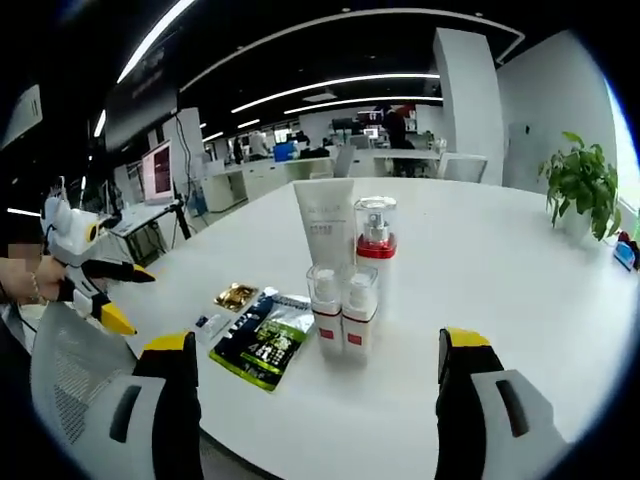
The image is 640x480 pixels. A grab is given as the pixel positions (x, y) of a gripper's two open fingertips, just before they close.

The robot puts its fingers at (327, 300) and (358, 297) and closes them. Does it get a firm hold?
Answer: No

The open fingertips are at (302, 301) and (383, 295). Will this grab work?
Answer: Yes

